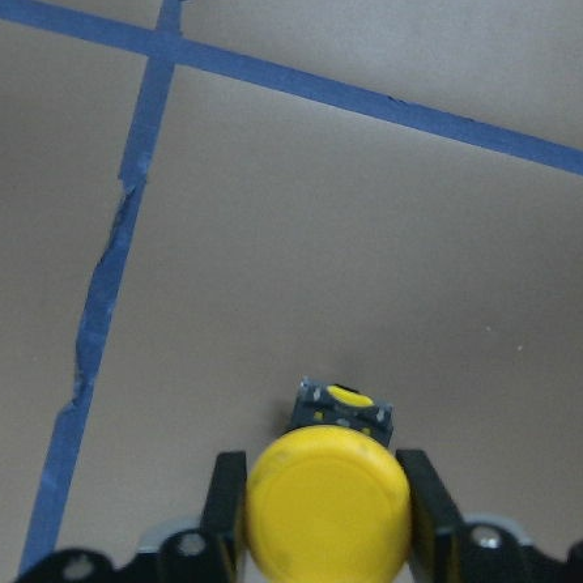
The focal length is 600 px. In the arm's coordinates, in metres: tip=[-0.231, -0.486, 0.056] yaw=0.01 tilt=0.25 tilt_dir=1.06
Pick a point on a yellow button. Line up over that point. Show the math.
Yellow button: at (328, 503)
Where the gripper would land: (320, 492)
Gap right in the image ~ -0.002 m
Gap up in the image ~ 0.003 m
Image right, in the arm's axes = (cos(yaw), sin(yaw)) = (cos(0.01), sin(0.01)) = (1.000, 0.010)
Image up, in the arm's axes = (-sin(yaw), cos(yaw)) = (-0.010, 1.000)
Move = gap right * image right + gap up * image up = -0.002 * (1.000, 0.010) + 0.003 * (-0.010, 1.000) = (-0.002, 0.003) m
Target = tip + move = (-0.231, -0.486) + (-0.002, 0.003) = (-0.233, -0.483) m
Length of the move = sqrt((-0.002)**2 + 0.003**2) = 0.004 m
Lined up to begin with (within 0.02 m)? 0.004 < 0.02, so yes
